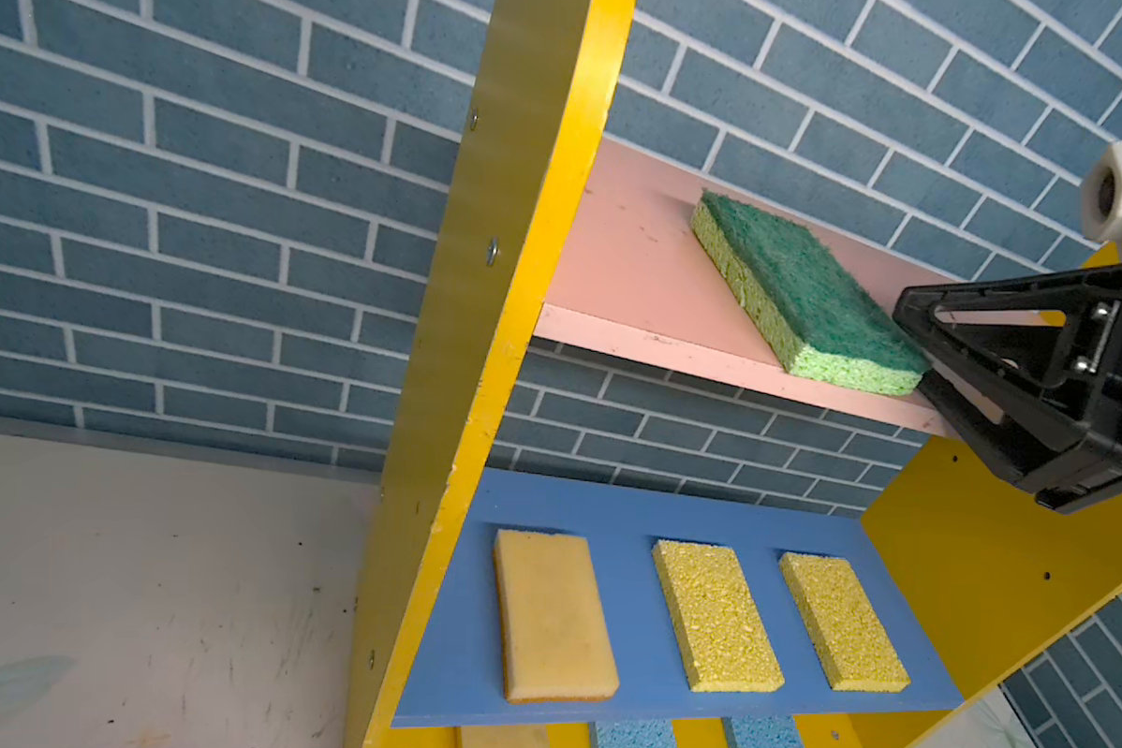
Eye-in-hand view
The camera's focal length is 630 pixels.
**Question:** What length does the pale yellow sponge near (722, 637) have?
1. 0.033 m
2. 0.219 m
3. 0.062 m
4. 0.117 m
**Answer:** 4. 0.117 m

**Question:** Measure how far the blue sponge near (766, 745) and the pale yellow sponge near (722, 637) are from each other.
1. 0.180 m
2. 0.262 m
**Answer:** 1. 0.180 m

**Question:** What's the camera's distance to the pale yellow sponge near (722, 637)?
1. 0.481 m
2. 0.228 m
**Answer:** 1. 0.481 m

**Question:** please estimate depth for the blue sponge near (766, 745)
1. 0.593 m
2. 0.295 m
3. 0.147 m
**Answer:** 1. 0.593 m

